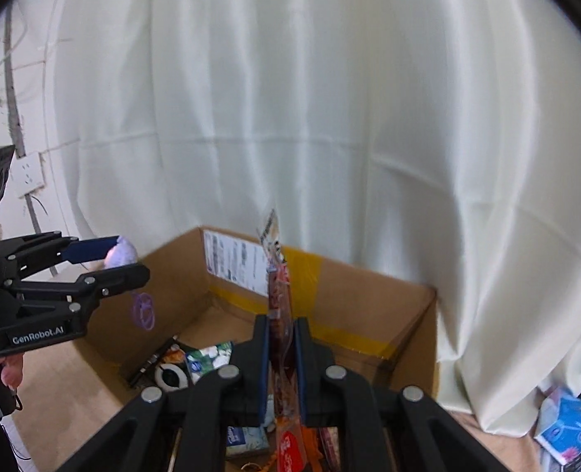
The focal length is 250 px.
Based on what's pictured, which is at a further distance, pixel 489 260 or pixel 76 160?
pixel 76 160

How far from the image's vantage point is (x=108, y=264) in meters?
0.147

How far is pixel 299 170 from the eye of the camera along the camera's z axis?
0.293 meters

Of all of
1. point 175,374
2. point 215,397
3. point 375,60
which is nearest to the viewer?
point 215,397

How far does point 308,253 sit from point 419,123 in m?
0.182

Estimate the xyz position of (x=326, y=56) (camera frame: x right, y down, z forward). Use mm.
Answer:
(40, -193, 219)

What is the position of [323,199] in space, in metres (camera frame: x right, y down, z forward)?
(0.040, -0.045, 0.305)

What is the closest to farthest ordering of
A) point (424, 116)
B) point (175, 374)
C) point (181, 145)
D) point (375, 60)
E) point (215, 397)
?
1. point (215, 397)
2. point (424, 116)
3. point (375, 60)
4. point (175, 374)
5. point (181, 145)

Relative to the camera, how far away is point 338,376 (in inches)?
2.87

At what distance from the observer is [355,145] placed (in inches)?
10.58

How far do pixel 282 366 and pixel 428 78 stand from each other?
23.9cm

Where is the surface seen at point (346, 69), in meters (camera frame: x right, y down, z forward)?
(0.060, -0.178, 0.223)

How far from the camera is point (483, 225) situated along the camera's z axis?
17.1 cm

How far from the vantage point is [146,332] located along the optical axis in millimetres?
254

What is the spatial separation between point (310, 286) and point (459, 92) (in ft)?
0.863

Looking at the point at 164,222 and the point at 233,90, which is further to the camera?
the point at 164,222

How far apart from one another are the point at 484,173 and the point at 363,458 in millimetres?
207

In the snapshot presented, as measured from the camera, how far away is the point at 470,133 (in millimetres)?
152

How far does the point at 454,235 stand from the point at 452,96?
0.417ft

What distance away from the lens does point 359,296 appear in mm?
292

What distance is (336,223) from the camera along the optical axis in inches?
12.41

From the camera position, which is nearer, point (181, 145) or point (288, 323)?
point (288, 323)

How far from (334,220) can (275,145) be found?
0.380 feet
